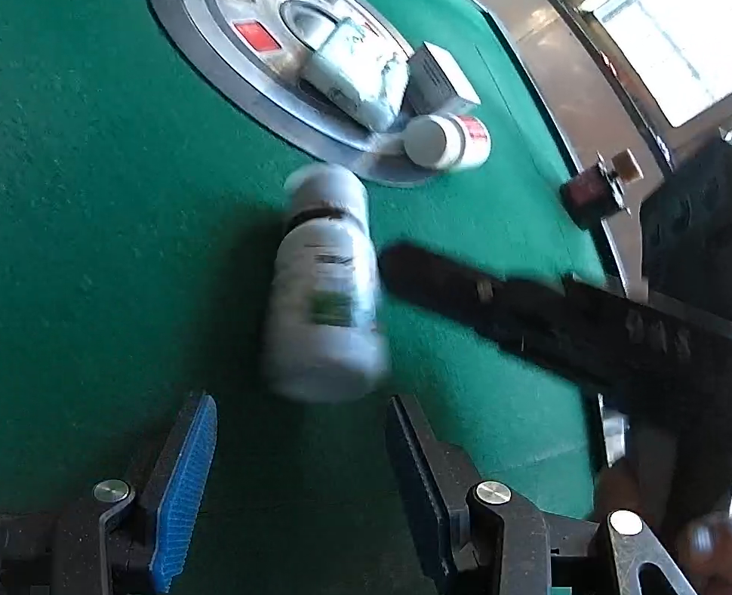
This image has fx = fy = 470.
1. i need the depth for the white box @ (447, 77)
Give it in inches. A rough figure will do.
11in.
2. Am I right that the white pill bottle @ (323, 292) is closer to the camera than the white-and-blue packet @ (357, 73), or not?
Yep.
3. Pick the nearer of the small red-labelled bottle @ (447, 141) and the spot at pixel (368, 265).
The spot at pixel (368, 265).
4. How far is the white pill bottle @ (323, 292) located from the green felt table @ (2, 179), in inches? A rough figure will do.
4in.
5. Report the depth value at the spot at pixel (533, 81). Give it in inches. A rough figure will do.
24in.
6. From where the camera stands, is the spot at pixel (495, 124) or the green felt table @ (2, 179) closer?
The green felt table @ (2, 179).
7. What's the as-the-crow-flies distance from the white box @ (447, 77) to the spot at pixel (495, 124), in inches? A rough figure will do.
6in.
